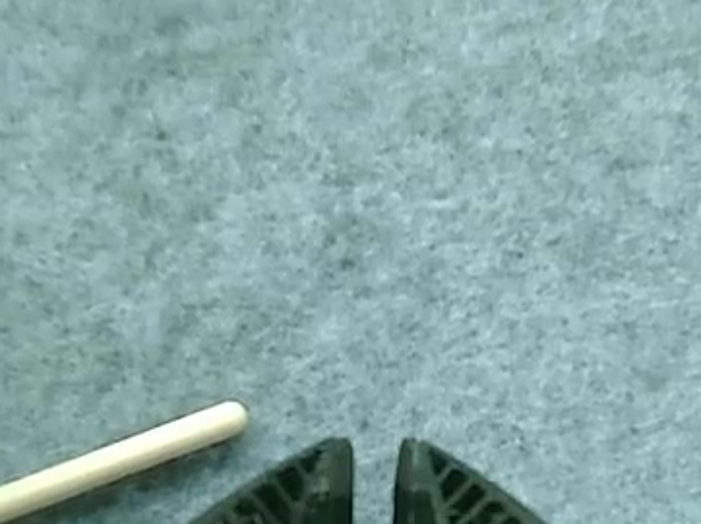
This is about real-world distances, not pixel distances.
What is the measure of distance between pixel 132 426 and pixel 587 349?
0.115 metres

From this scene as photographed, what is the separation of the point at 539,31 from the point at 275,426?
124mm

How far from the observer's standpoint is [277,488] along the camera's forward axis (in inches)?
4.63

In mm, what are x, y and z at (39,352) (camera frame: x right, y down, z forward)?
(-77, 23, 220)

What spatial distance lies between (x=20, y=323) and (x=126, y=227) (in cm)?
3.5

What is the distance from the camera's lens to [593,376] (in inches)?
8.58

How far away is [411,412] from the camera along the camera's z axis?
0.216 m

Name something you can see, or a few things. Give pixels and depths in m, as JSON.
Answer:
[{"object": "single chopstick", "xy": [4, 494], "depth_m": 0.203}]

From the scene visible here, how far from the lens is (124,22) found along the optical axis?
23.5 cm

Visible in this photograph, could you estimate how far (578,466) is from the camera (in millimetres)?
214

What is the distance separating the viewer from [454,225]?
0.739ft

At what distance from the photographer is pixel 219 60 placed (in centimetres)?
23.3

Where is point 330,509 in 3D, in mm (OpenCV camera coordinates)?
(-3, 33, 118)

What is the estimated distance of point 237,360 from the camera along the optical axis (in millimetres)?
219

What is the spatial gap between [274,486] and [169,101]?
0.139 m
